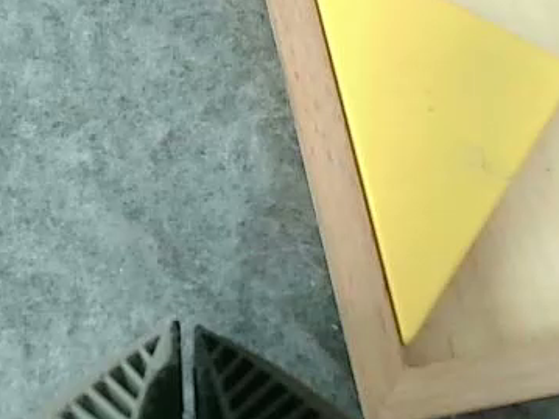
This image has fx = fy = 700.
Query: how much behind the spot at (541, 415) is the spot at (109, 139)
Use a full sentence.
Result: The depth of the spot at (109, 139) minus the depth of the spot at (541, 415) comes out to 21 mm.
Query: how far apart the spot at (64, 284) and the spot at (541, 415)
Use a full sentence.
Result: Going straight from the spot at (64, 284) to the spot at (541, 415) covers 96 mm.
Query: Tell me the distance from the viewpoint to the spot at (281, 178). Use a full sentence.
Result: In camera coordinates, the spot at (281, 178) has a depth of 145 mm.
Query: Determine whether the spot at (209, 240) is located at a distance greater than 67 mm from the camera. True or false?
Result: True
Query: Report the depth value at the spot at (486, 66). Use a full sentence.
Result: Seen from the camera, the spot at (486, 66) lies at a depth of 139 mm.
